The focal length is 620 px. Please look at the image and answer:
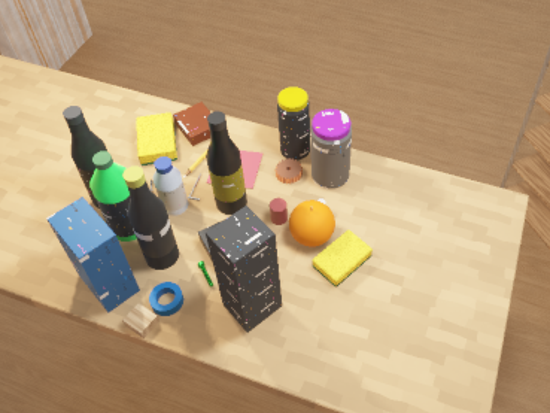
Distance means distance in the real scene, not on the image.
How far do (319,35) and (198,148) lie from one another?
1660mm

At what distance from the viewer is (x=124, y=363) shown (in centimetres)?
191.3

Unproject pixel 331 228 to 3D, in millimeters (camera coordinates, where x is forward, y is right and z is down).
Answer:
(1101, 100, 39)

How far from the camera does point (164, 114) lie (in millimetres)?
1320

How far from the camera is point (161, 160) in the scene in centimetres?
112.0

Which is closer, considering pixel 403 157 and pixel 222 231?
pixel 222 231

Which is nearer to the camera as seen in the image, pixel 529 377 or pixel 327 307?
pixel 327 307

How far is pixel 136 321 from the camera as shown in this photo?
105.3cm

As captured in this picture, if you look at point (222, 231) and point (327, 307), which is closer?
point (222, 231)

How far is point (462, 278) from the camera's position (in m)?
1.08

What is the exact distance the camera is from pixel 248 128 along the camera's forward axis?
1325mm

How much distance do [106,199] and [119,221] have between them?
6.5 centimetres

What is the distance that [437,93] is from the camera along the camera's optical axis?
2517mm

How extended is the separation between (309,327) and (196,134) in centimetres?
47.2

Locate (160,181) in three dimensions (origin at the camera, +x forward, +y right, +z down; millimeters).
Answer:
(1127, -203, -46)

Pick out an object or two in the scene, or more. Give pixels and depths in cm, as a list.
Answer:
- box (194, 123): 130.5 cm
- bottle (149, 222): 102.0 cm
- sponge (342, 258): 109.3 cm

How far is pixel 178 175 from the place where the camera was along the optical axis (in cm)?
113.8

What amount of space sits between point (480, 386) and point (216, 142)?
574 millimetres
